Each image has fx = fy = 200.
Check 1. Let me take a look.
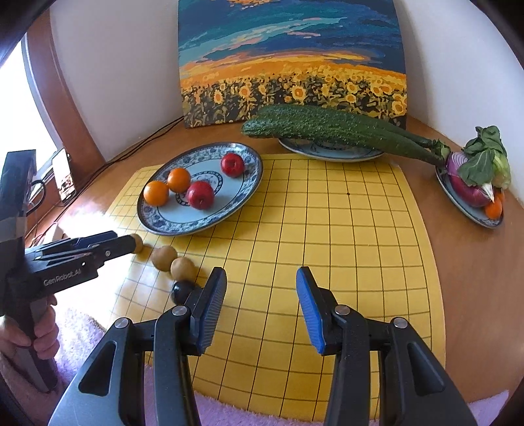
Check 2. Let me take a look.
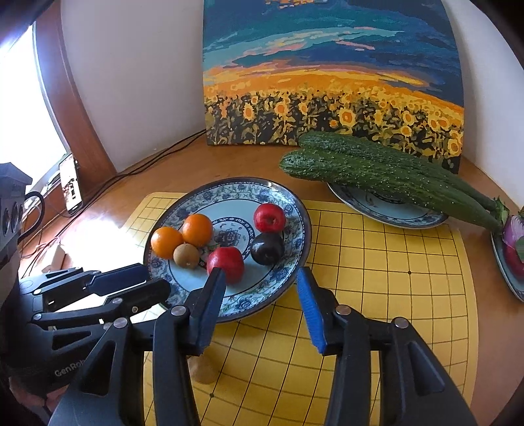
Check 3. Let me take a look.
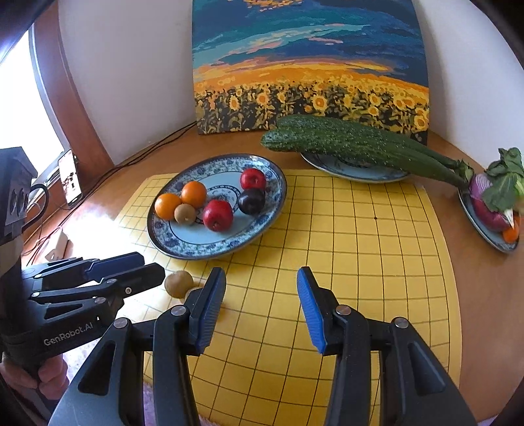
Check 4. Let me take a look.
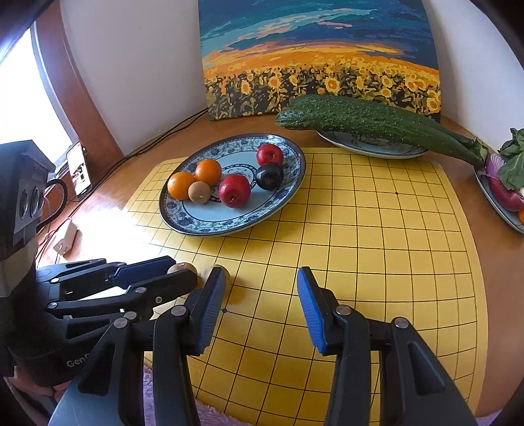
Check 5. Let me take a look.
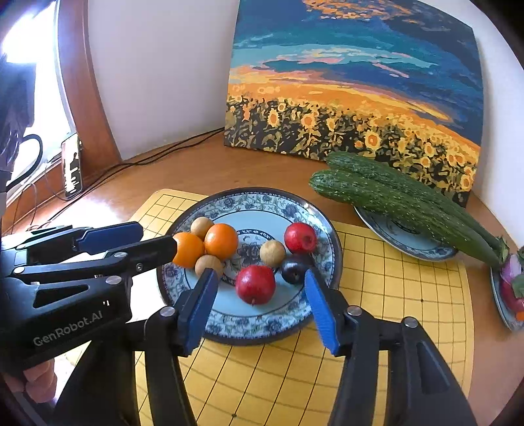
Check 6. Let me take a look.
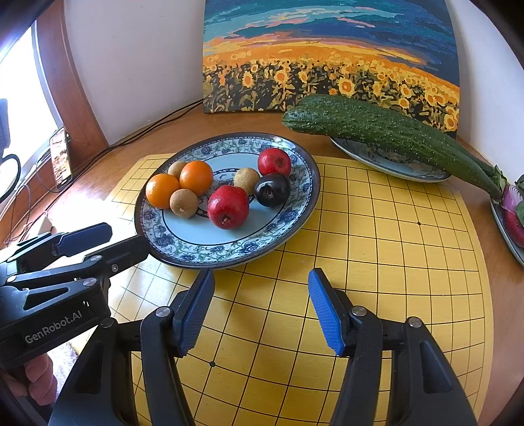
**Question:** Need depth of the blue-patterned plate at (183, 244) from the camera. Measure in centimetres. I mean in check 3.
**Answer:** 19.9

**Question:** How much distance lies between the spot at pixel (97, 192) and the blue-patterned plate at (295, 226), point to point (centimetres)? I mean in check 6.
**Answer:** 32.4

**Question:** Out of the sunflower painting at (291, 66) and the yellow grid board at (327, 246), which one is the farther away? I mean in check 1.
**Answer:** sunflower painting

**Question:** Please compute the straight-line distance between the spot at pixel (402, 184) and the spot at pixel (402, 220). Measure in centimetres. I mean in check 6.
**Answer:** 5.2

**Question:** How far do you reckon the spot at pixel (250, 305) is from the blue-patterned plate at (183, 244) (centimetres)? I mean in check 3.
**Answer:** 9.6

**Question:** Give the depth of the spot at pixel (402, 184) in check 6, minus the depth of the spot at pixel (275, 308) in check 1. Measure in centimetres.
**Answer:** 2.5

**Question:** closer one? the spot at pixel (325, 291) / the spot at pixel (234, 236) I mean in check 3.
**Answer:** spot at pixel (325, 291)

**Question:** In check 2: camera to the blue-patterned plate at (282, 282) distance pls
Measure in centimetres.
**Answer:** 15.0

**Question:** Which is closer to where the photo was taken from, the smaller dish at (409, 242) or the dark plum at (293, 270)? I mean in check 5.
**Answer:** dark plum

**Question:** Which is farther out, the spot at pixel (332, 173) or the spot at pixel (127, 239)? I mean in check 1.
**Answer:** spot at pixel (332, 173)

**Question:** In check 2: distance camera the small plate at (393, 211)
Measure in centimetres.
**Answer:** 18.4

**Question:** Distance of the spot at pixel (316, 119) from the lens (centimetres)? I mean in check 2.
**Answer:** 28.7

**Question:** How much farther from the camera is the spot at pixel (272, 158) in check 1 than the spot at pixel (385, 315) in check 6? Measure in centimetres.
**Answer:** 17.3

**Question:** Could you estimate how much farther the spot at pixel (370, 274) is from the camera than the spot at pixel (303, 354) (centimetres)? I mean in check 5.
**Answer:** 4.3

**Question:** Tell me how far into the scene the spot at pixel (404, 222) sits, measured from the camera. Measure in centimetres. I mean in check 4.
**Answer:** 15.0

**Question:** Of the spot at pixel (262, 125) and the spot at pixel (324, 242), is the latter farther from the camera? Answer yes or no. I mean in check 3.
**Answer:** no

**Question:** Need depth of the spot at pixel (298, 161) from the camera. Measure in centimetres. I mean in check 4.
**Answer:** 21.0

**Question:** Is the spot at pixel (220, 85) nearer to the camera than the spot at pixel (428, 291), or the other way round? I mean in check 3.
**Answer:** spot at pixel (428, 291)

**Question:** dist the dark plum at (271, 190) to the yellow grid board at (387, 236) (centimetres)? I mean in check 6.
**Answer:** 9.9

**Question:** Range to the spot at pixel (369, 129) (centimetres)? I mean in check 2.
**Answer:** 25.9

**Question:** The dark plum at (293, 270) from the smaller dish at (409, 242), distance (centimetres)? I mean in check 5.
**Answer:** 14.3

